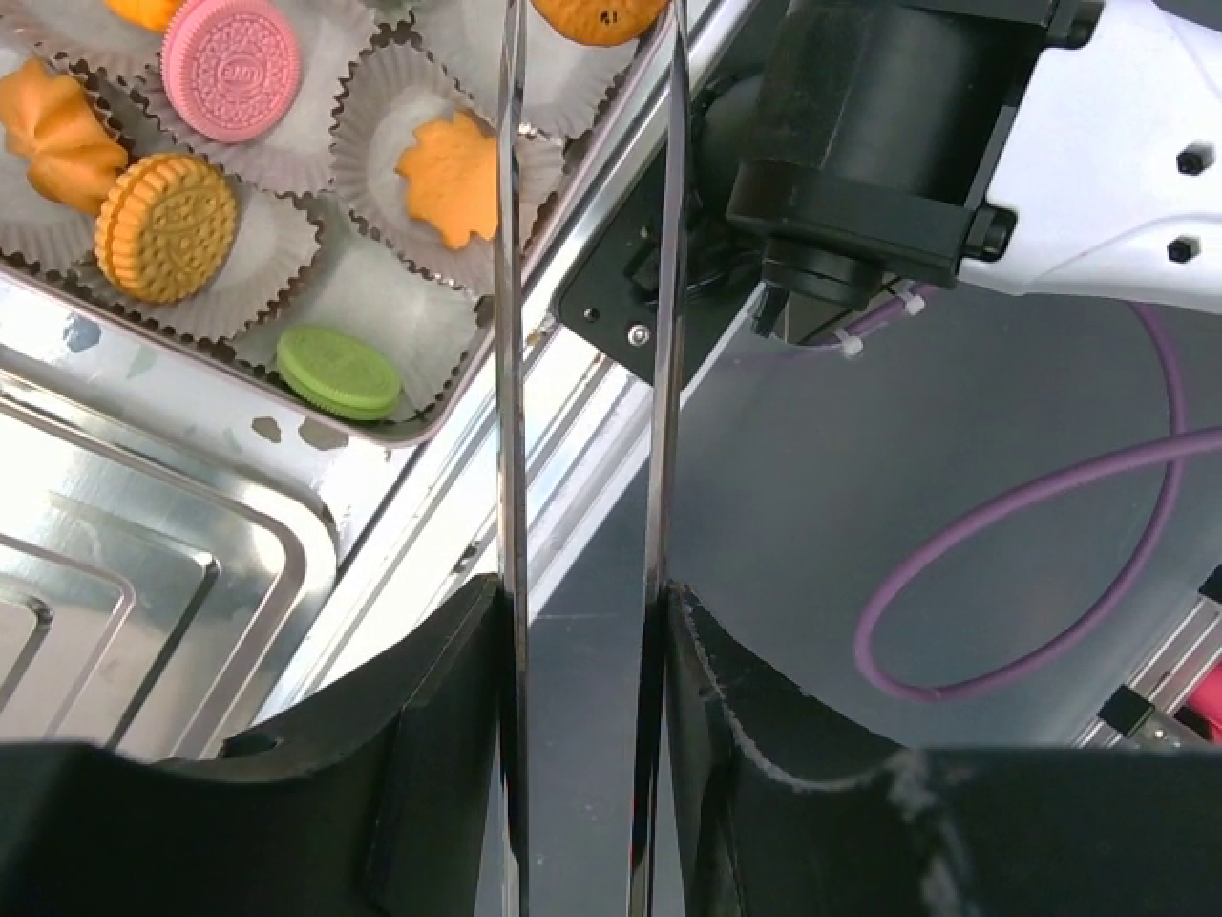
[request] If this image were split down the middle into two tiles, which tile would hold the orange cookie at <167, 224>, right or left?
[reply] left
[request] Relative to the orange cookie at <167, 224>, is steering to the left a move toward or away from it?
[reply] toward
